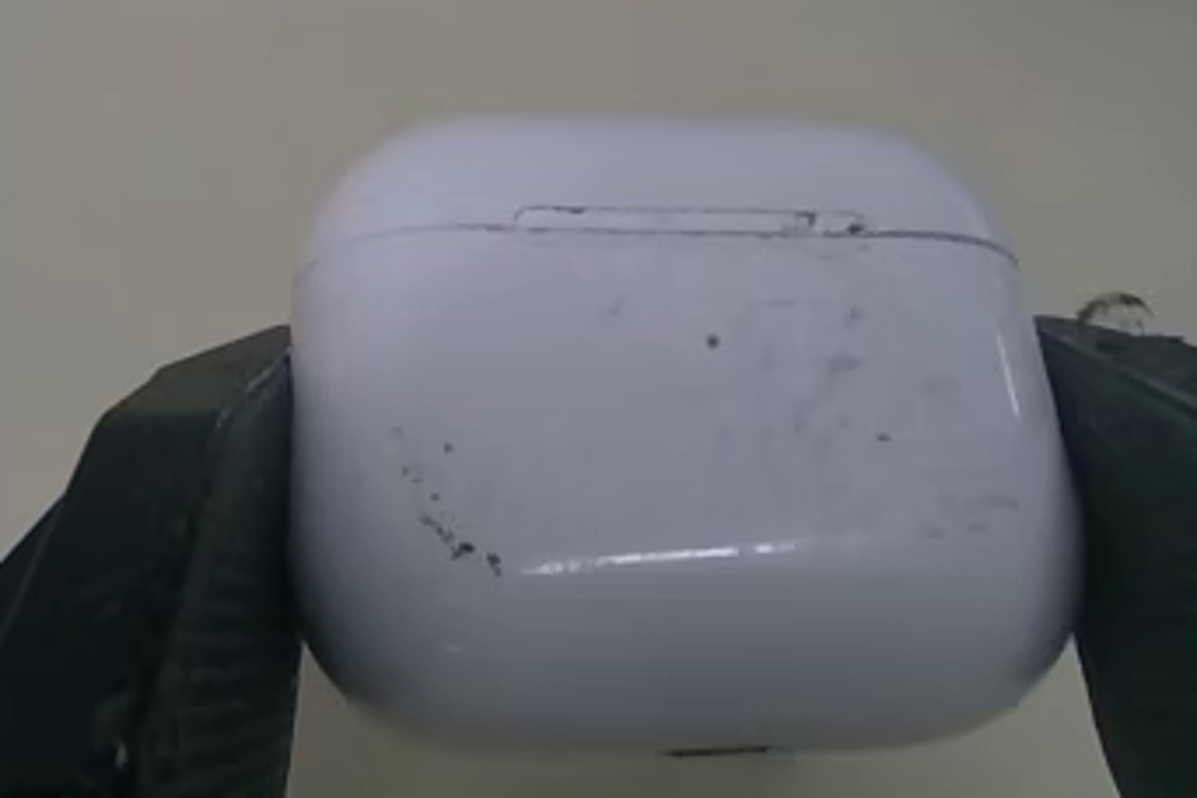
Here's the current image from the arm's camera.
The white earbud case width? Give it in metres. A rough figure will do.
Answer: It's about 0.05 m across.
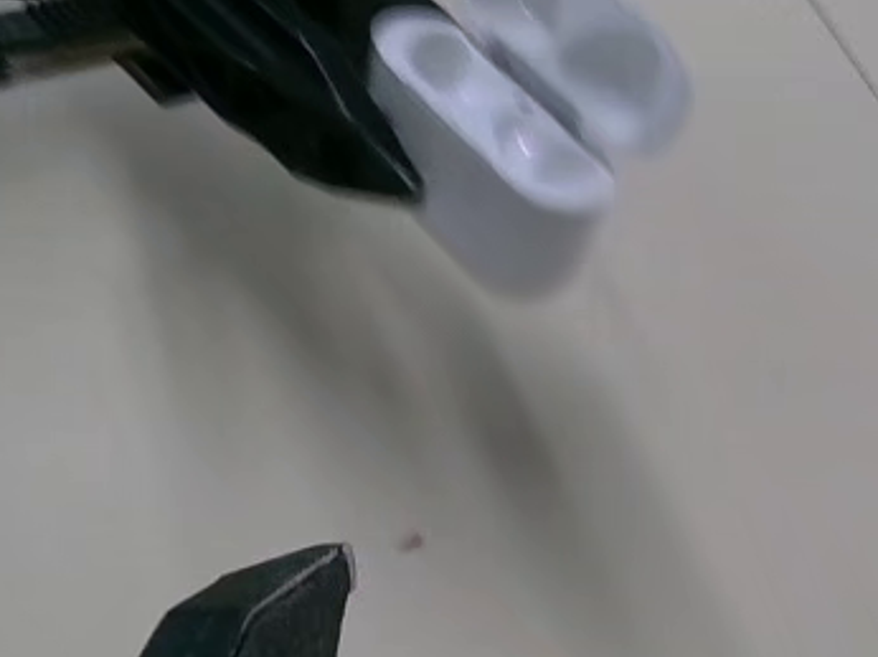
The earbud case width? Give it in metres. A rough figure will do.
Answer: It's about 0.05 m across.
